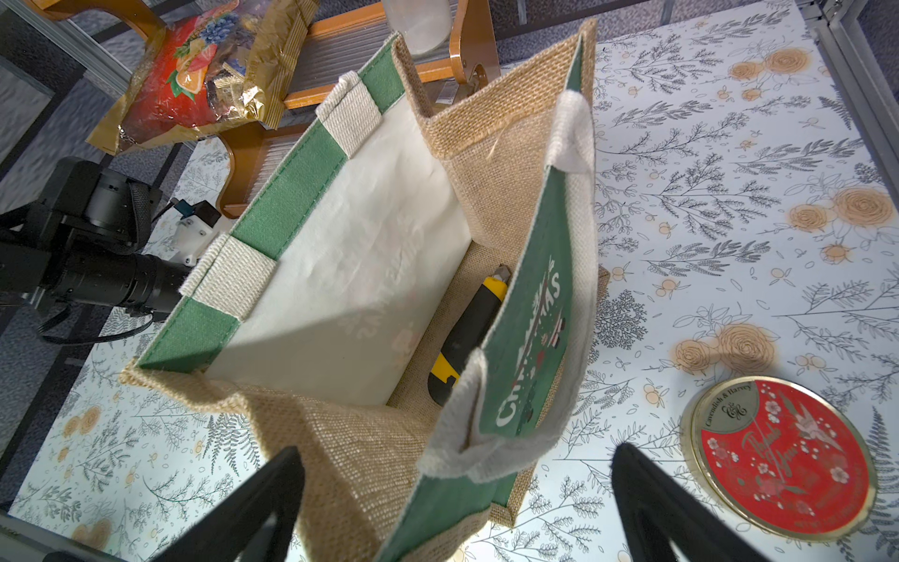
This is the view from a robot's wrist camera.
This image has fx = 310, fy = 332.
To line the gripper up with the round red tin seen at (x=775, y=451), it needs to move nine inches right.
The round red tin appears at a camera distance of nine inches.
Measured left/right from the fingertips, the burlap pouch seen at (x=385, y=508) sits one inch left.
